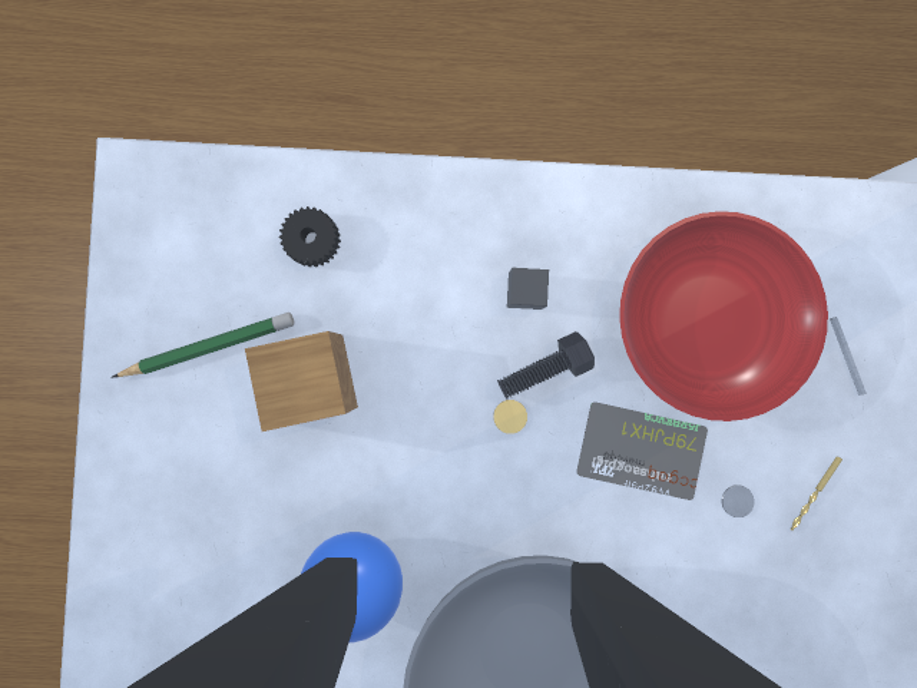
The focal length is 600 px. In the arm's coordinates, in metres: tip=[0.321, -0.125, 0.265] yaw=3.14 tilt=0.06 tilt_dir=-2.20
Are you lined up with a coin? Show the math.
Coin: pixel (510, 416)
Spot straight below the gripper: (452, 436)
Gap right in the image ≈ 0.041 m
Gap up in the image ≈ 0.015 m
Image right, in the arm's axes = (cos(yaw), sin(yaw)) = (cos(3.14), sin(3.14)) = (-1.000, 0.002)
Image up, in the arm's axes = (-sin(yaw), cos(yaw)) = (-0.002, -1.000)
Move = gap right · image right + gap up · image up = 0.041 · (-1.000, 0.002) + 0.015 · (-0.002, -1.000) = (-0.041, -0.015) m
Target = tip + move = (0.321, -0.125) + (-0.041, -0.015) = (0.280, -0.140) m
Distance to move = √((-0.041)² + (-0.015)²) = 0.044 m
Lined up (within 0.02 m)? 0.044 ≥ 0.02, so no
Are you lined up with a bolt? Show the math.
Bolt: pixel (550, 366)
Spot straight below the gripper: (452, 436)
Gap right in the image ≈ 0.066 m
Gap up in the image ≈ 0.051 m
Image right, in the arm's axes = (cos(yaw), sin(yaw)) = (cos(3.14), sin(3.14)) = (-1.000, 0.002)
Image up, in the arm's axes = (-sin(yaw), cos(yaw)) = (-0.002, -1.000)
Move = gap right · image right + gap up · image up = 0.066 · (-1.000, 0.002) + 0.051 · (-0.002, -1.000) = (-0.066, -0.051) m
Target = tip + move = (0.321, -0.125) + (-0.066, -0.051) = (0.255, -0.176) m
Distance to move = √((-0.066)² + (-0.051)²) = 0.083 m
Lined up (within 0.02 m)? 0.083 ≥ 0.02, so no
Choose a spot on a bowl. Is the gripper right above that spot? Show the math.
Bowl: pixel (502, 631)
Spot straight below the gripper: (452, 436)
Gap right in the image ≈ 0.036 m
Gap up in the image ≈ -0.135 m
Image right, in the arm's axes = (cos(yaw), sin(yaw)) = (cos(3.14), sin(3.14)) = (-1.000, 0.002)
Image up, in the arm's axes = (-sin(yaw), cos(yaw)) = (-0.002, -1.000)
Move = gap right · image right + gap up · image up = 0.036 · (-1.000, 0.002) + (-0.135) · (-0.002, -1.000) = (-0.036, 0.135) m
Target = tip + move = (0.321, -0.125) + (-0.036, 0.135) = (0.285, 0.010) m
Distance to move = √((-0.036)² + 0.135²) = 0.140 m
Lined up (within 0.02 m)? 0.140 ≥ 0.02, so no
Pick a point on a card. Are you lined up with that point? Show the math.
Card: pixel (642, 450)
Spot straight below the gripper: (452, 436)
Gap right in the image ≈ 0.136 m
Gap up in the image ≈ -0.009 m
Image right, in the arm's axes = (cos(yaw), sin(yaw)) = (cos(3.14), sin(3.14)) = (-1.000, 0.002)
Image up, in the arm's axes = (-sin(yaw), cos(yaw)) = (-0.002, -1.000)
Move = gap right · image right + gap up · image up = 0.136 · (-1.000, 0.002) + (-0.009) · (-0.002, -1.000) = (-0.136, 0.009) m
Target = tip + move = (0.321, -0.125) + (-0.136, 0.009) = (0.185, -0.116) m
Distance to move = √((-0.136)² + 0.009²) = 0.136 m
Lined up (within 0.02 m)? 0.136 ≥ 0.02, so no
